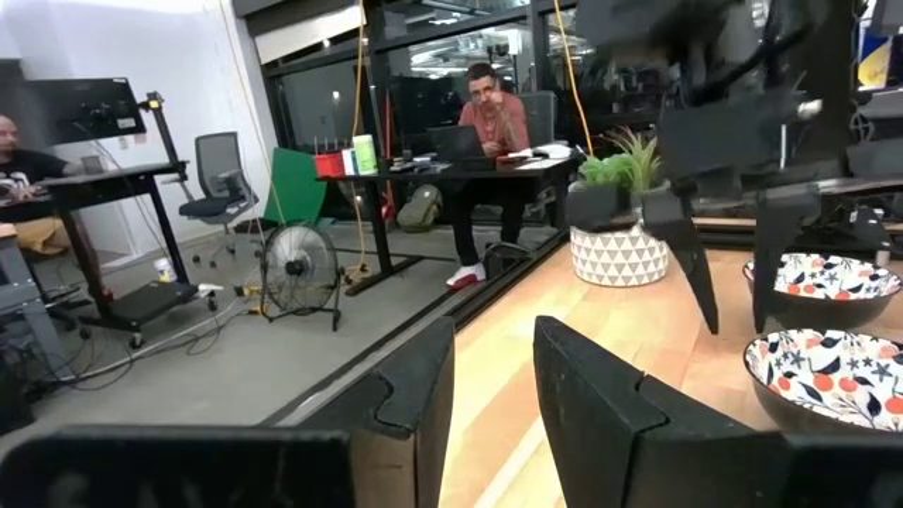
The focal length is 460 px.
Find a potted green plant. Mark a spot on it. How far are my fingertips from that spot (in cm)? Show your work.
Where the fingertips would meet: at (497, 339), depth ≈ 11.0 cm
Potted green plant: at (618, 254), depth ≈ 59.1 cm
Forward = object depth - fingertip depth = 59.1 - 11.0 = 48.1 cm
Right of the fingertips ≈ 20.2 cm
Down from the fingertips ≈ -2.5 cm
Distance = √(forward² + right² + down²) = √(48.1² + 20.2² + (-2.5)²) = 52.2 cm
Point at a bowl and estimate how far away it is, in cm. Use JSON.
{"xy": [813, 304], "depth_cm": 39.9}
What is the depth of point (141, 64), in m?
3.625
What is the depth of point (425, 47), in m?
3.538
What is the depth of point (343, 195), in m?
3.651
